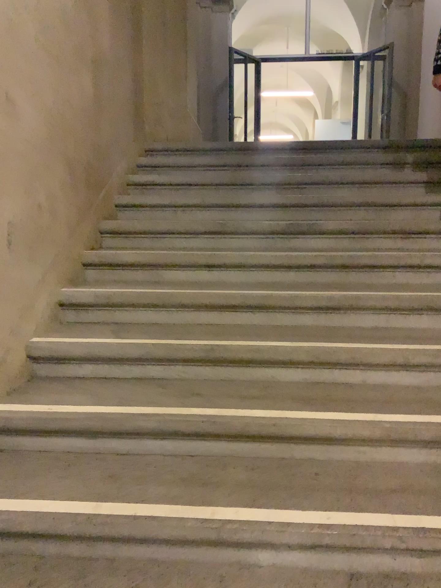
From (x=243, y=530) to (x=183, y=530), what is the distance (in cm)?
16

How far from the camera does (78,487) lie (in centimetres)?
145

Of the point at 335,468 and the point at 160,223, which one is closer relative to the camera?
the point at 335,468

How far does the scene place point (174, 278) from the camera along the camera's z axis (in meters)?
2.43

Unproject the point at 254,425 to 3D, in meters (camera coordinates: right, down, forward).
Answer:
(0.12, 0.45, 1.61)

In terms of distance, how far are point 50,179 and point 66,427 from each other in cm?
110

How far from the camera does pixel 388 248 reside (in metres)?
2.56

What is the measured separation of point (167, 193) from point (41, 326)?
1405 mm

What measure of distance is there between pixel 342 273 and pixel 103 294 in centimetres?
117

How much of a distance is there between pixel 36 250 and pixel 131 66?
1.98 meters

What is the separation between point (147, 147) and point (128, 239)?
4.36 ft

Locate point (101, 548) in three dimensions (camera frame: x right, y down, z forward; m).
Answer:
(-0.33, 0.73, 1.36)

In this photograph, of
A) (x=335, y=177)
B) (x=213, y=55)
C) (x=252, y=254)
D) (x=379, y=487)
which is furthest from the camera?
(x=213, y=55)

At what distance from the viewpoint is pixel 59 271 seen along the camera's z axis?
225 cm

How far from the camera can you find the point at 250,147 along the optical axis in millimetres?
3883

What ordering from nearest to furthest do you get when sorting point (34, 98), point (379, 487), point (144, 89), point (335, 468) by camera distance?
point (379, 487) < point (335, 468) < point (34, 98) < point (144, 89)

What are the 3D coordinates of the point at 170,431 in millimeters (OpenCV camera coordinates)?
(-167, 486, 1642)

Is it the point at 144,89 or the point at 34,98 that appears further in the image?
the point at 144,89

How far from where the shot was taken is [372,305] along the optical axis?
2.19 m

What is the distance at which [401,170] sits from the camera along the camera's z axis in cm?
333

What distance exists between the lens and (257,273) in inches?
96.3

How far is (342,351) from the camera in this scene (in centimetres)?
190

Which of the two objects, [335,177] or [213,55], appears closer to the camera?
[335,177]
